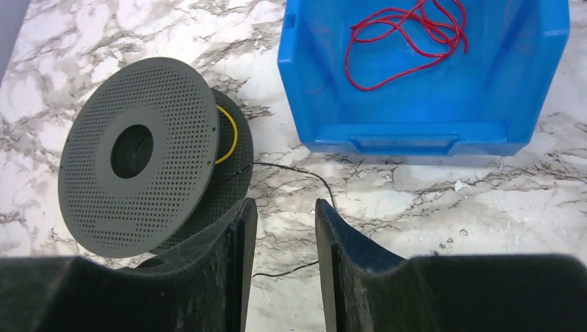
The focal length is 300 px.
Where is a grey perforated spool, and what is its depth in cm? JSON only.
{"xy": [141, 146], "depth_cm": 33.0}
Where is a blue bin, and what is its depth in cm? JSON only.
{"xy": [459, 108], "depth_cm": 25.2}
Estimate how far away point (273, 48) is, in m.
0.339
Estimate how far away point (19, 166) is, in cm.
45.5
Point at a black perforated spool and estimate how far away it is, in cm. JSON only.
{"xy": [227, 189], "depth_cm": 31.2}
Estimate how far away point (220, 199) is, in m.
0.311
